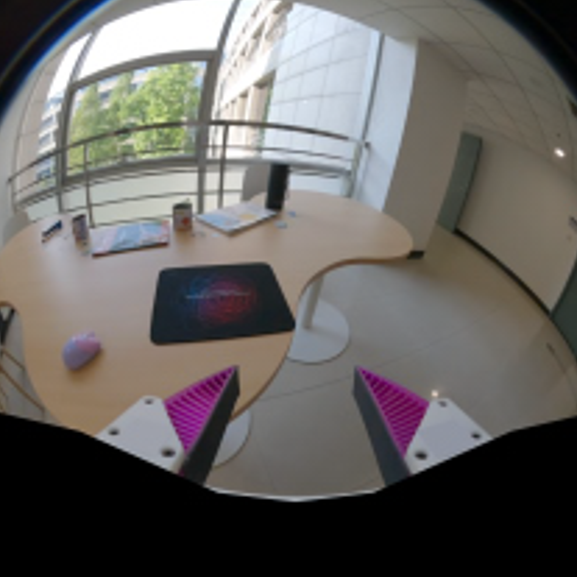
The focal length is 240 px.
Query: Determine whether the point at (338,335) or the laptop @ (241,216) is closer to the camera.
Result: laptop @ (241,216)
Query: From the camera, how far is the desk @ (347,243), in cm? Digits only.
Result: 86.7
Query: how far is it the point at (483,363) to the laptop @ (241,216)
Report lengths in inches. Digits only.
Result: 78.9
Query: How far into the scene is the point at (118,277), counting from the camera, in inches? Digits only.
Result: 20.8
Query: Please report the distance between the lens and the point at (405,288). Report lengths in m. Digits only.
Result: 2.106
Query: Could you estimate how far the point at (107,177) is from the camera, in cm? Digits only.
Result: 150.6
